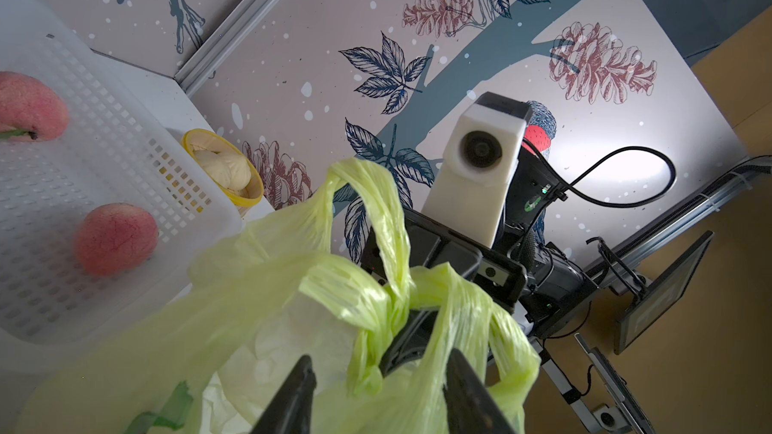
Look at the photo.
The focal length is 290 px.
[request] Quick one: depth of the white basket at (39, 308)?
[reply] 247 millimetres
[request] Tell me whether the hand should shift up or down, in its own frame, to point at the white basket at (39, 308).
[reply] Down
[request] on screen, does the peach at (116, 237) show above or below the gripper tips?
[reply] Above
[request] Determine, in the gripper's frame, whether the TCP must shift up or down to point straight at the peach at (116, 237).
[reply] Down
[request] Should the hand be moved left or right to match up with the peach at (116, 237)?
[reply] Left
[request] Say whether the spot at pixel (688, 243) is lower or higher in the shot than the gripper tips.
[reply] Higher
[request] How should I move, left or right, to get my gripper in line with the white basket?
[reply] Left
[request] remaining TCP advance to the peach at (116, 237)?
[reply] 176 millimetres
